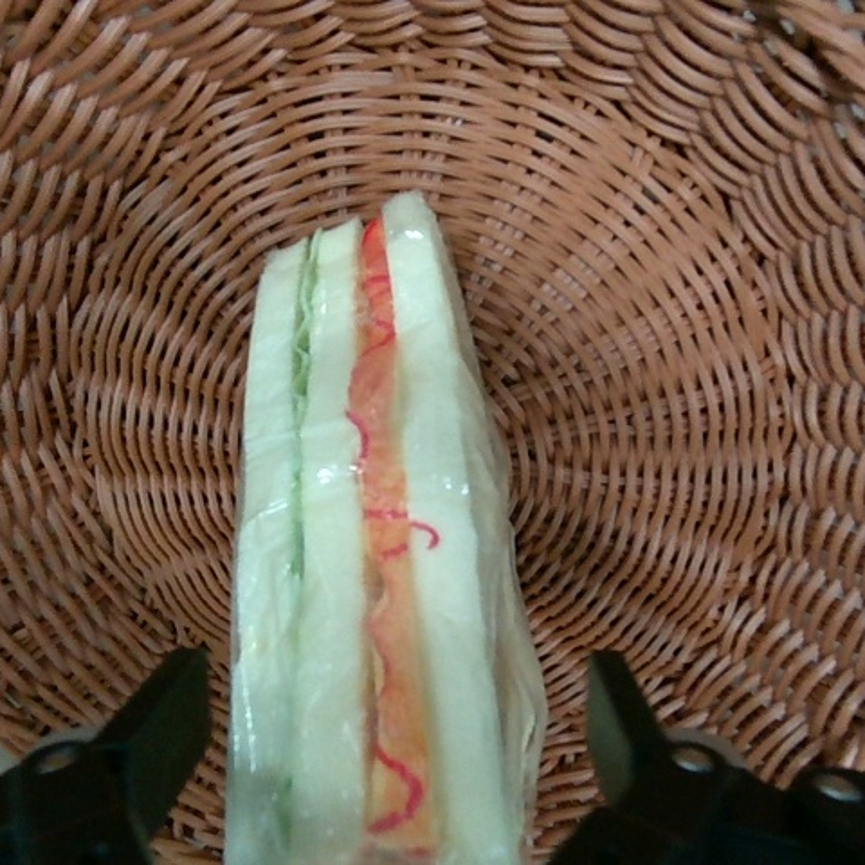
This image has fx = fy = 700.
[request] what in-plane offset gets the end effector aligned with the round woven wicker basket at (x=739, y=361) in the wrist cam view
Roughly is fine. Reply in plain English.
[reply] About 4 inches right and 3 inches up.
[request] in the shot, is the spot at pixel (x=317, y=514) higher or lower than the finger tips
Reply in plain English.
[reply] The spot at pixel (x=317, y=514) is higher in the shot.
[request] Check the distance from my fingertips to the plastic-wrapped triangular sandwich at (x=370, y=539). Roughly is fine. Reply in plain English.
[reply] The gap is 2 inches.
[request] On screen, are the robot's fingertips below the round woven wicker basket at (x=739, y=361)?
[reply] Yes.
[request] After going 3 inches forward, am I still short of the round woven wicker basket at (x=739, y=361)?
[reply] no
